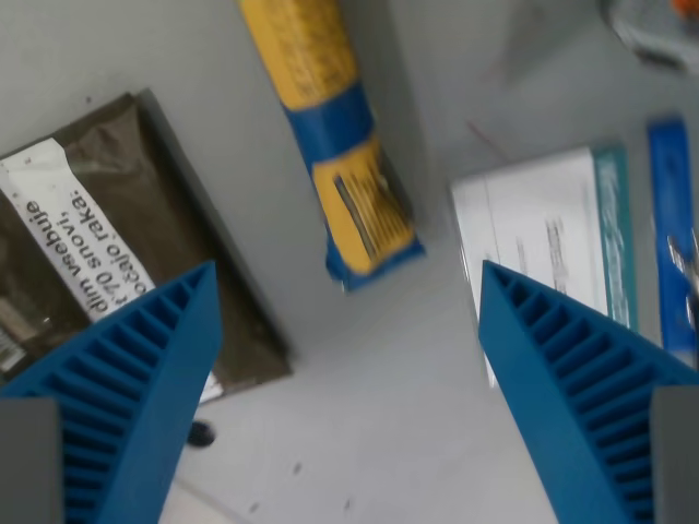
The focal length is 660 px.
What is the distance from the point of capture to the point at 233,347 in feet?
1.02

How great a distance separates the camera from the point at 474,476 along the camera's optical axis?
351mm

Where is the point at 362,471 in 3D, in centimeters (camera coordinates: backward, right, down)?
(-35.0, 0.5, 10.7)

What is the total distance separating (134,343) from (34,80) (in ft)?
0.65

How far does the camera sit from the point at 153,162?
27.3cm

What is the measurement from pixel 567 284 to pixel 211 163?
0.17 metres

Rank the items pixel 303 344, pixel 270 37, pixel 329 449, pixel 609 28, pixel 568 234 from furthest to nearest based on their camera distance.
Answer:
pixel 329 449, pixel 303 344, pixel 568 234, pixel 609 28, pixel 270 37

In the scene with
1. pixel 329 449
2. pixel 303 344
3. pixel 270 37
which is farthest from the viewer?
pixel 329 449

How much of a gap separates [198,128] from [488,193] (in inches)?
4.97

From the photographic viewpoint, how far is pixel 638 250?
0.30 m

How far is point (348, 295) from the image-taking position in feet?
1.01

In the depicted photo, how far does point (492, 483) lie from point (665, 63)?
8.67 inches

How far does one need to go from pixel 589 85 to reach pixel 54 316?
250 mm

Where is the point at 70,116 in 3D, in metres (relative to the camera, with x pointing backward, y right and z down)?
(-0.275, -0.116, -0.063)

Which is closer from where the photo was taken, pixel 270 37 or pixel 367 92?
pixel 270 37

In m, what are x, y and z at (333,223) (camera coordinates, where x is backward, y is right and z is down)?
(-0.263, -0.008, -0.018)

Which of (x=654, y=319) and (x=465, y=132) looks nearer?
(x=465, y=132)

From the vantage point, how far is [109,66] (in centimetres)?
26.6

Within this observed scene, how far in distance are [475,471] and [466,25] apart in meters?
0.22

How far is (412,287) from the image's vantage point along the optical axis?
12.04 inches

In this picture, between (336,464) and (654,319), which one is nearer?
(654,319)

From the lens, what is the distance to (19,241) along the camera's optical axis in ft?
0.95

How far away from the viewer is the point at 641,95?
0.881 ft
